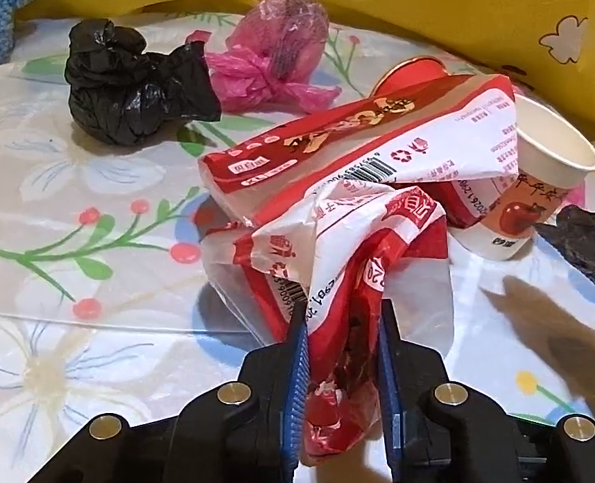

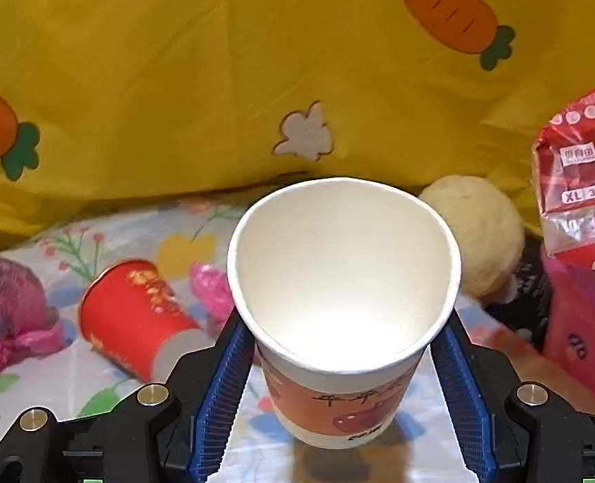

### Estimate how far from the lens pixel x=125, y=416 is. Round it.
Depth: 7 cm.

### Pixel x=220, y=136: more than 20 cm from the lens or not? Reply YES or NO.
YES

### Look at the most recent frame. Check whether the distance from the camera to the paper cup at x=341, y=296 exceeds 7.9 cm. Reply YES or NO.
YES

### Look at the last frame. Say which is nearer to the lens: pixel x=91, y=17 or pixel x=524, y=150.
It looks like pixel x=91, y=17 is nearer.

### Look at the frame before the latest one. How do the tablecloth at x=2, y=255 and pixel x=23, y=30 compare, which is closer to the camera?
The tablecloth at x=2, y=255 is nearer the lens.

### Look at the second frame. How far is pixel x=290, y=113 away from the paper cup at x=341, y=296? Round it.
Straight line: 25 cm.

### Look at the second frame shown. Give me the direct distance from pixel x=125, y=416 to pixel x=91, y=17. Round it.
Best guess: 33 cm.

